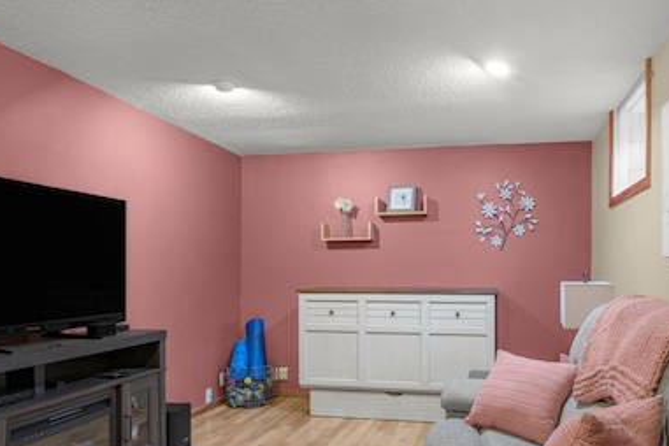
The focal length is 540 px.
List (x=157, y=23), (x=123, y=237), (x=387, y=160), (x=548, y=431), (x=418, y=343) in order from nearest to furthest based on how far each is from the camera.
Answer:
1. (x=548, y=431)
2. (x=157, y=23)
3. (x=123, y=237)
4. (x=418, y=343)
5. (x=387, y=160)

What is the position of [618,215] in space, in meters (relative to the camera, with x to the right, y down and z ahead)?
(1.90, -0.05, 3.42)

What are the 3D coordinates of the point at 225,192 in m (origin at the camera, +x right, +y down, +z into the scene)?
(-0.96, -0.26, 5.09)

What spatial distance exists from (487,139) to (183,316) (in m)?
2.87

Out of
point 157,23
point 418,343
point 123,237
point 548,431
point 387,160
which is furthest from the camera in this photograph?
point 387,160

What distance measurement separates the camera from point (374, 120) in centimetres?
413

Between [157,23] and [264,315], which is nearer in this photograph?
[157,23]

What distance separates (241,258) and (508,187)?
2.59 meters

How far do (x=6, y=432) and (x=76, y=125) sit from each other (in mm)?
1832

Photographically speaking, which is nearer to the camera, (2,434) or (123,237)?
(2,434)

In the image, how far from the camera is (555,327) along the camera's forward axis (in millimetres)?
4432

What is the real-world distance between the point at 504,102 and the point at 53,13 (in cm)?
255

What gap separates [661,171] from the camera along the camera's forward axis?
2.49 meters

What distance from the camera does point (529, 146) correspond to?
4653mm

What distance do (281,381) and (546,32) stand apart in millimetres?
3781

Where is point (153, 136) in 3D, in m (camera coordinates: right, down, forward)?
(-1.27, -0.60, 4.13)

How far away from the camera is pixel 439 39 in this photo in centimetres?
269

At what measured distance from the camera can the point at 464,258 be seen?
4.71 meters

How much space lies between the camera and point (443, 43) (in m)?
2.73

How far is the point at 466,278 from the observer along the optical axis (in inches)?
185

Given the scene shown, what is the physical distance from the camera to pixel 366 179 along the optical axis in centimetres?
503

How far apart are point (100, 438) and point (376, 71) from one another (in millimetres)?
2454

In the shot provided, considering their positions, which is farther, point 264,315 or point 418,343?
point 264,315
